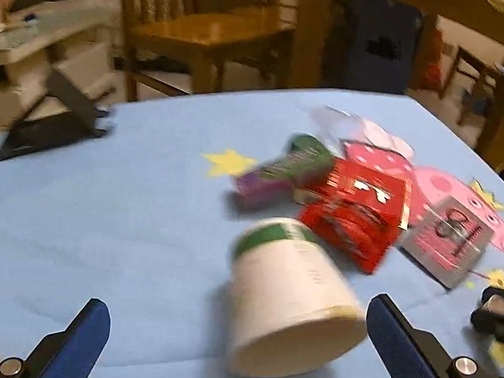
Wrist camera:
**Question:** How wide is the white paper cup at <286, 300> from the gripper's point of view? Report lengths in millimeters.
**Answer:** Roughly 63 mm.

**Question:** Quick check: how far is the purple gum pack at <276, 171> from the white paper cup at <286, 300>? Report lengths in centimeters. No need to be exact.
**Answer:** It's about 13 cm.

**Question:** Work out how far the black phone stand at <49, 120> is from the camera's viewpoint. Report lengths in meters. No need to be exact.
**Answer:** I'd estimate 0.31 m.

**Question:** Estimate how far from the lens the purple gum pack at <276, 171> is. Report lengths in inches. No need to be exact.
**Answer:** Looks like 10 in.

